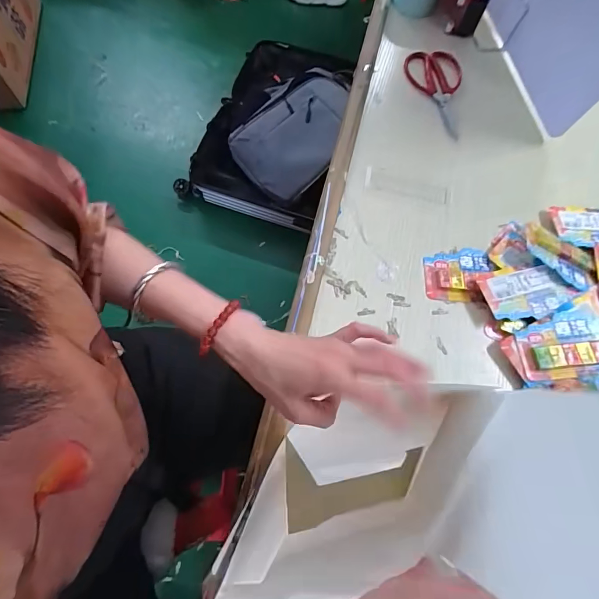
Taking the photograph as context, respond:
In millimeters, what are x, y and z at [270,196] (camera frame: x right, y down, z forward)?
(-94, -332, 1199)

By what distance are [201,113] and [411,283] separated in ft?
4.02

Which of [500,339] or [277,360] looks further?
[500,339]

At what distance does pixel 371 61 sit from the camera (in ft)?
2.01

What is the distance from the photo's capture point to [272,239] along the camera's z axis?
118.8 cm

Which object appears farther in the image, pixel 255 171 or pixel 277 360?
pixel 255 171

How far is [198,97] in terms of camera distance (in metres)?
1.39

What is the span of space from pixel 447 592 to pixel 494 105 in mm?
718

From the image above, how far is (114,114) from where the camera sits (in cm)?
138.2

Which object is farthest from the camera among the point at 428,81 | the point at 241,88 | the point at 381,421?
the point at 241,88

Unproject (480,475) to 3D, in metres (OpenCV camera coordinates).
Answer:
(0.160, 0.155, 0.346)

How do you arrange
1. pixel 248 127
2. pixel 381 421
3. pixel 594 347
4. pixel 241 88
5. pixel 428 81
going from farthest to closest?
pixel 241 88 > pixel 248 127 > pixel 428 81 > pixel 594 347 > pixel 381 421

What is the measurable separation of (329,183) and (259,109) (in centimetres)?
78.6

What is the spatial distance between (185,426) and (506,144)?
66.4 centimetres

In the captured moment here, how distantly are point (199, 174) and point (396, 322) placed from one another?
955 mm

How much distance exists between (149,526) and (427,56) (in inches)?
32.52

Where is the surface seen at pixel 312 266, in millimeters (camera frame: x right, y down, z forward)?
(16, -43, 483)

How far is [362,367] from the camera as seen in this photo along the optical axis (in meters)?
0.30

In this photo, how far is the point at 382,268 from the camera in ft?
1.67

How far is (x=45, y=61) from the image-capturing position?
4.615 feet

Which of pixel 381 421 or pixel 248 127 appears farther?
pixel 248 127

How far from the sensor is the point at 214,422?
48.8 cm

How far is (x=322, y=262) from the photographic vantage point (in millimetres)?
495
